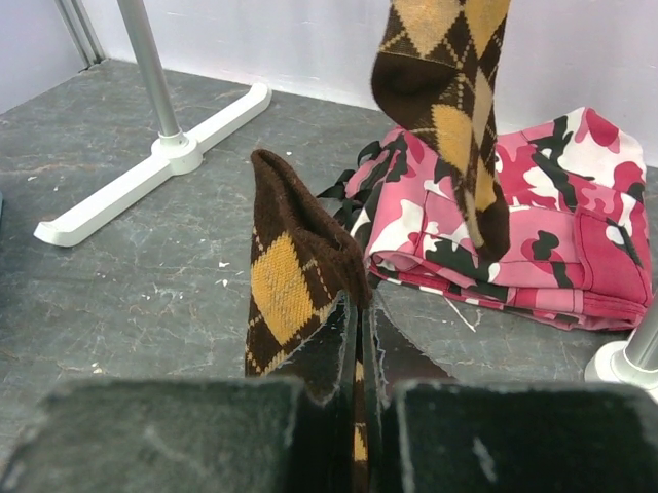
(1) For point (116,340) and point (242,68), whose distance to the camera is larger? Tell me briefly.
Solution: Measured from the camera, the farther of point (116,340) and point (242,68) is point (242,68).
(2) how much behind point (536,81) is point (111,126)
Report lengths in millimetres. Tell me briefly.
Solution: Relative to point (536,81), point (111,126) is further back by 110mm.
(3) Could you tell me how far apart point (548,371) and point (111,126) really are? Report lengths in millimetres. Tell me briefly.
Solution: Taking depth into account, point (548,371) and point (111,126) are 653mm apart.
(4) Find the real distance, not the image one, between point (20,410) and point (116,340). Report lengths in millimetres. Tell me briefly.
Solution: A straight line from point (20,410) to point (116,340) would be 82mm long.
